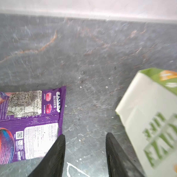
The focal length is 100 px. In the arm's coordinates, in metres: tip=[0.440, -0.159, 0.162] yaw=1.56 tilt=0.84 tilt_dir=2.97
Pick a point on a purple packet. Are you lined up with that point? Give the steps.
Purple packet: pixel (21, 127)
Where the gripper would land if lowered vertically: (73, 131)
Error right in the image ≈ -0.098 m
Error up in the image ≈ 0.010 m
Image right, in the arm's axes = (cos(yaw), sin(yaw)) = (cos(1.56), sin(1.56)) = (0.011, 1.000)
Image up, in the arm's axes = (-sin(yaw), cos(yaw)) = (-1.000, 0.011)
Move = error right * image right + error up * image up = -0.098 * (0.011, 1.000) + 0.010 * (-1.000, 0.011) = (-0.011, -0.098) m
Target = tip + move = (0.440, -0.159) + (-0.011, -0.098) = (0.429, -0.257) m
Distance to move = sqrt((-0.011)^2 + (-0.098)^2) = 0.099 m
Lined up (within 0.02 m)? 0.099 >= 0.02, so no
